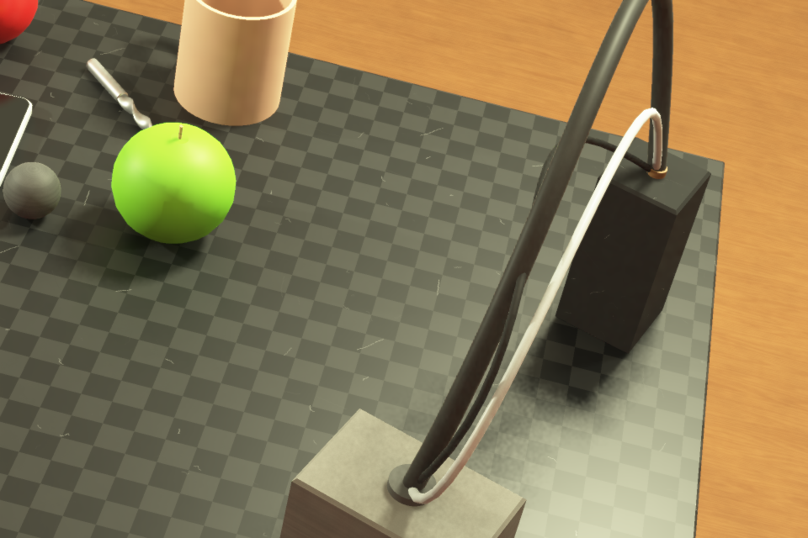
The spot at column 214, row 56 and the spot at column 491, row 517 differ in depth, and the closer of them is the spot at column 491, row 517.
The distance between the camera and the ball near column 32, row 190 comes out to 1.28 metres.
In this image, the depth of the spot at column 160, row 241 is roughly 1.29 metres.
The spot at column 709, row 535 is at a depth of 2.10 metres.
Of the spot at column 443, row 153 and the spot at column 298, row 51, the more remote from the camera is the spot at column 298, row 51.
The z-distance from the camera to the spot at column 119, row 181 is 1.27 metres.
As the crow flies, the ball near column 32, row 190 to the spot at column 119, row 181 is 0.06 metres.
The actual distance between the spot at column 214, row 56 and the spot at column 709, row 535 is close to 0.96 metres.
